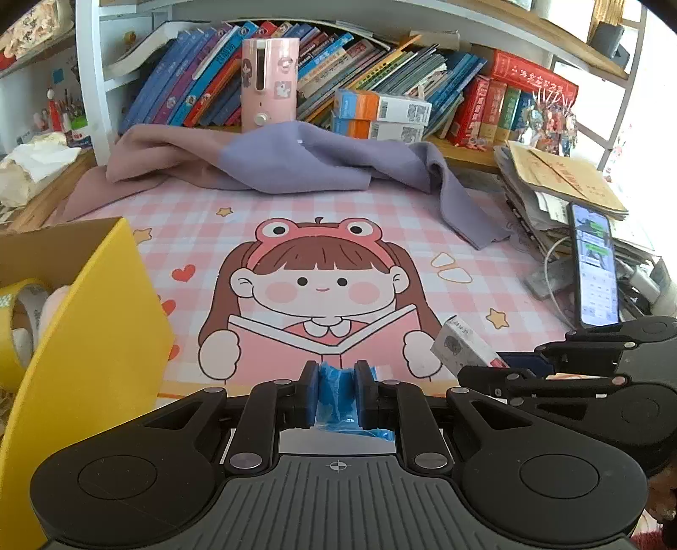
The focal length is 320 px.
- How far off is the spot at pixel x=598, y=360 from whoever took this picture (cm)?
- 14.5 cm
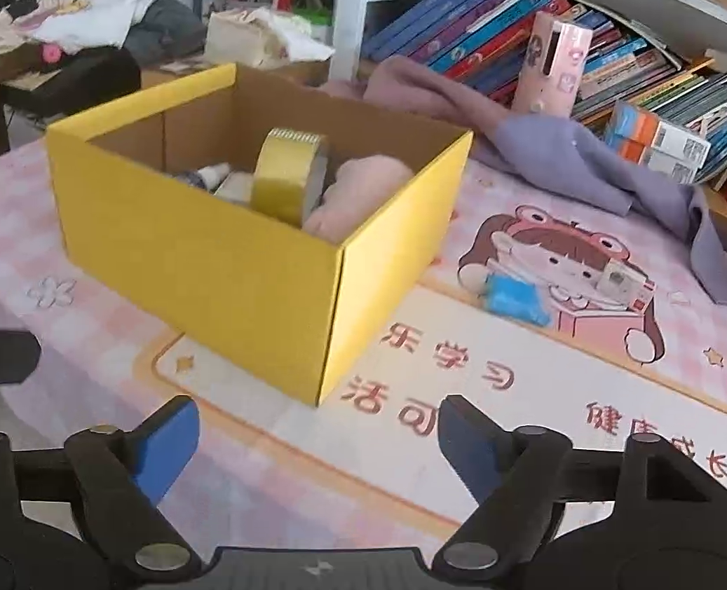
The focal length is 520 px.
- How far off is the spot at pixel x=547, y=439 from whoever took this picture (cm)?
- 9.2 cm
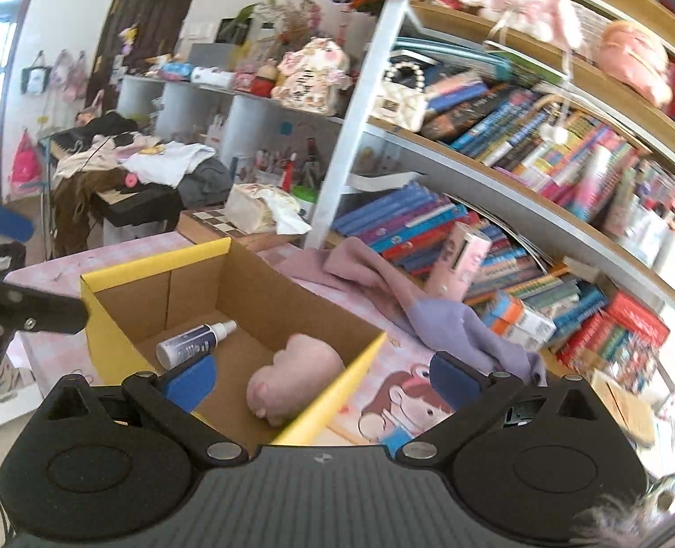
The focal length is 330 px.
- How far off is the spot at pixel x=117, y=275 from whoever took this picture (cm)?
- 28.3 cm
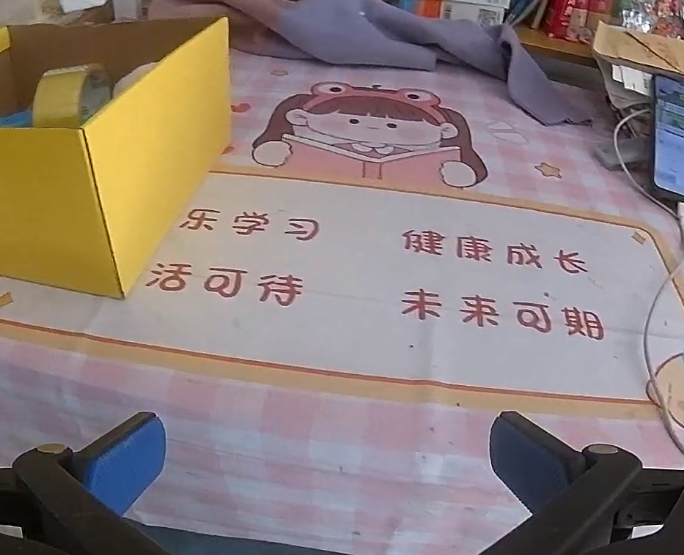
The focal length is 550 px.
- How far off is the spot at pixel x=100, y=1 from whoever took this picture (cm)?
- 60.3 cm
